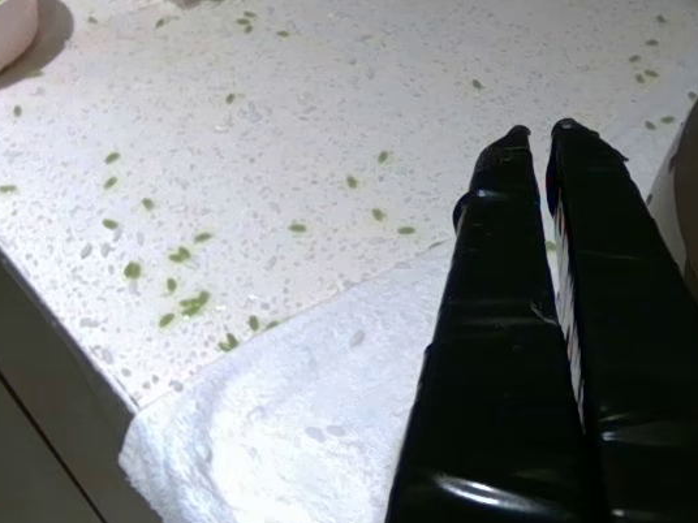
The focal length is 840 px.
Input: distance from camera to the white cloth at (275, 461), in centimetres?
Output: approx. 33.9 cm
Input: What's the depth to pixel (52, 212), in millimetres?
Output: approx. 450 mm
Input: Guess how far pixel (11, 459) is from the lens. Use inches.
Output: approx. 30.1 in
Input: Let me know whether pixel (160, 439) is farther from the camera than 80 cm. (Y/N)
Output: N
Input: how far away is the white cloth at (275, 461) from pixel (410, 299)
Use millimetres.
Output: approx. 91 mm
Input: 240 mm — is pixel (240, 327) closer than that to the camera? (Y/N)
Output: N
